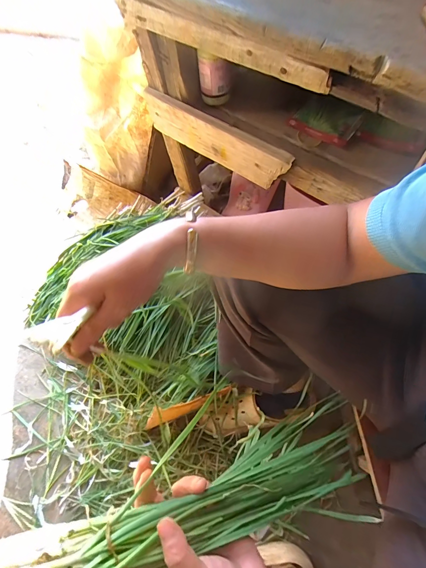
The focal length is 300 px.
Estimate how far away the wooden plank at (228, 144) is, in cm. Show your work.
Endpoints: (144, 97), (291, 167)
Physical span ≈ 31.5 cm
Span in the image = √((291 - 144)² + (167 - 97)²) = 163 px
Depth = focal length × physical span / span in the image = 300 × 31.5 / 163 = 58.0 cm
